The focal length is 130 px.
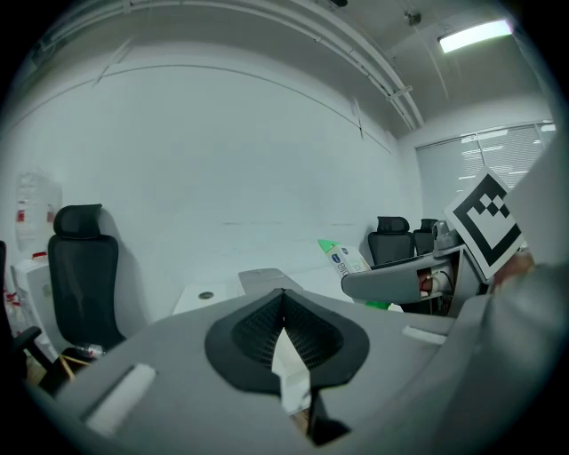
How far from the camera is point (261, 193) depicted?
2.413 feet

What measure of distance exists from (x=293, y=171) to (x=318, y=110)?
0.742m

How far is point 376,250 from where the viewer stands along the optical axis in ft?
3.479

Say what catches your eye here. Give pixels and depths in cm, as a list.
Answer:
- package (346, 259): 14.5 cm

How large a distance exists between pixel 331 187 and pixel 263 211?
57.9 centimetres

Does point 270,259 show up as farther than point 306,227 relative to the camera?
No

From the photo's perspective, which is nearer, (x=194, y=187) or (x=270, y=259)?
(x=194, y=187)

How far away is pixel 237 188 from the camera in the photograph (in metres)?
0.674

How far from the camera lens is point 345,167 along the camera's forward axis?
3.543ft

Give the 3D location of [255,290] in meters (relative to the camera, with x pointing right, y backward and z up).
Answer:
(-0.099, -0.420, -0.220)

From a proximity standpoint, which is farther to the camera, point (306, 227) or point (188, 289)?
point (306, 227)

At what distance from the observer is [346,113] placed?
3.872 ft

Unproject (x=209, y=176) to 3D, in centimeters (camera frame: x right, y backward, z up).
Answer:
(-38.4, -60.7, 24.8)

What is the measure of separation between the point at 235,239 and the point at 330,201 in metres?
0.723

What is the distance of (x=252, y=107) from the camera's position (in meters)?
0.699

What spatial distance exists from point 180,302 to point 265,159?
0.826 metres

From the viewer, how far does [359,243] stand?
3.783 feet

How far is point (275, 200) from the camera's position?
77.2 cm
